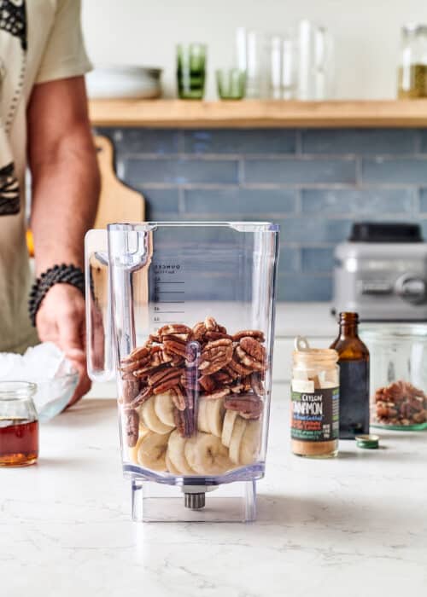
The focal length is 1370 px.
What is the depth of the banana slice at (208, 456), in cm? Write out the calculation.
Edges: (184, 454), (228, 454)
Real size: about 3.5 cm
Size in the image = 228 - 184 = 44 px
Distance = focal length * real size / size in the image = 1370 * 3.5 / 44 = 109.0 cm
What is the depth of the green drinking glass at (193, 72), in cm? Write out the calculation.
Edges: (191, 43), (191, 100)
Real size: about 11.7 cm
Size in the image = 100 - 43 = 57 px
Distance = focal length * real size / size in the image = 1370 * 11.7 / 57 = 281.2 cm
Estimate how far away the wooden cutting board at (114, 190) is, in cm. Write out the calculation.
Edges: (101, 135), (102, 228)
Real size: about 21.0 cm
Size in the image = sqrt((102 - 101)^2 + (228 - 135)^2) = 93 px
Distance = focal length * real size / size in the image = 1370 * 21.0 / 93 = 309.4 cm
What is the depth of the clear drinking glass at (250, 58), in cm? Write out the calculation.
Edges: (251, 30), (252, 98)
Real size: about 14.3 cm
Size in the image = sqrt((252 - 251)^2 + (98 - 30)^2) = 68 px
Distance = focal length * real size / size in the image = 1370 * 14.3 / 68 = 288.1 cm
